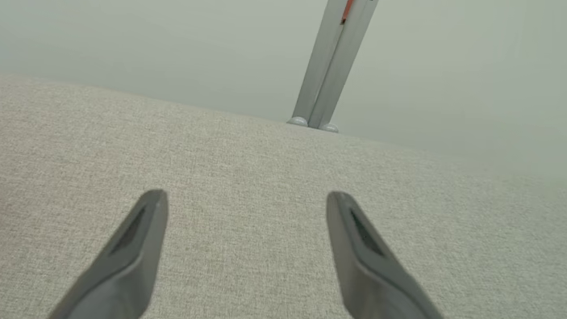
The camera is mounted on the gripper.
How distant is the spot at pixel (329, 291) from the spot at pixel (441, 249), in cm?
That's roughly 11.2 cm.
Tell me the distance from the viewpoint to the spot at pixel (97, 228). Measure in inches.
9.1 in or so.
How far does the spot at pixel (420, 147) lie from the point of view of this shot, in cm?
The camera is 80.4 cm from the spot at pixel (420, 147).
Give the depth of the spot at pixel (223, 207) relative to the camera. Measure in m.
About 0.279 m.
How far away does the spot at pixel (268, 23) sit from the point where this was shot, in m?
I'd estimate 0.644 m.
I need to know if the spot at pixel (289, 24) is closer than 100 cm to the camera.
Yes.
